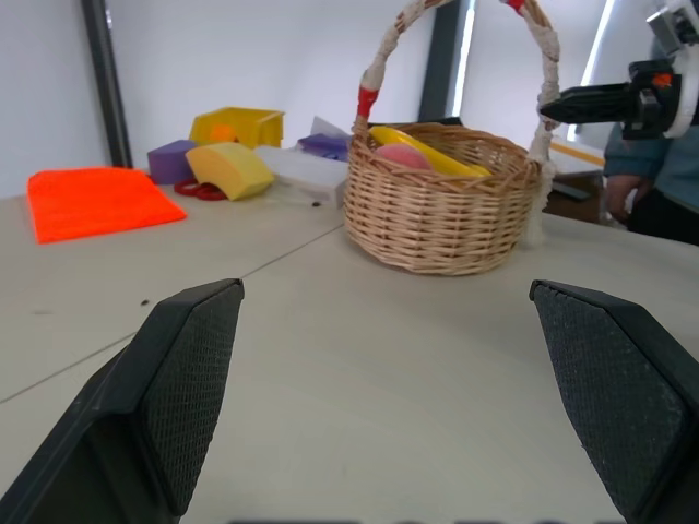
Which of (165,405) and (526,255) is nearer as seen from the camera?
(165,405)

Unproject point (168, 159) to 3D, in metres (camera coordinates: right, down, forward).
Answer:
(-0.260, -0.153, 0.633)

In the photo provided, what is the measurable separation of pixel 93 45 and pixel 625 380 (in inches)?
38.62

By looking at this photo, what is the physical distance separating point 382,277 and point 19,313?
0.303 m

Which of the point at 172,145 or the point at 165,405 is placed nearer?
the point at 165,405

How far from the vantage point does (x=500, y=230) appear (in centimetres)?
42.1

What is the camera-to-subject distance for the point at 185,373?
70 mm

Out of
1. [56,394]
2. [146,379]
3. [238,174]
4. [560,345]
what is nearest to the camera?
[146,379]

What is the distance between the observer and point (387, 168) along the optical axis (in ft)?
1.358

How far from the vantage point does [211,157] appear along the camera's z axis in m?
0.596

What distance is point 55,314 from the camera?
13.26 inches

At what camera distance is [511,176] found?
407 millimetres

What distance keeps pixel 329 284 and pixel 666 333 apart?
0.339 metres

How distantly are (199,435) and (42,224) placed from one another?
522 mm

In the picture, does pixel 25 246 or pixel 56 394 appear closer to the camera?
pixel 56 394

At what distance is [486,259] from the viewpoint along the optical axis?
43.1 centimetres

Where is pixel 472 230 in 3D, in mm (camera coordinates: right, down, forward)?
(119, -31, 410)

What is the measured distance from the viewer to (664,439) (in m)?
0.061

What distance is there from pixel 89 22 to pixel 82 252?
0.574 meters

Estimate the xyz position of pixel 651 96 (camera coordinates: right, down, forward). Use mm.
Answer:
(258, -142, 361)

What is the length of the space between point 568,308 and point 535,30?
0.381 m

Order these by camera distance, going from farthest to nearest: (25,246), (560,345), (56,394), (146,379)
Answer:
(25,246)
(56,394)
(560,345)
(146,379)

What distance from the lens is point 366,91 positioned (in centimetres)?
42.3
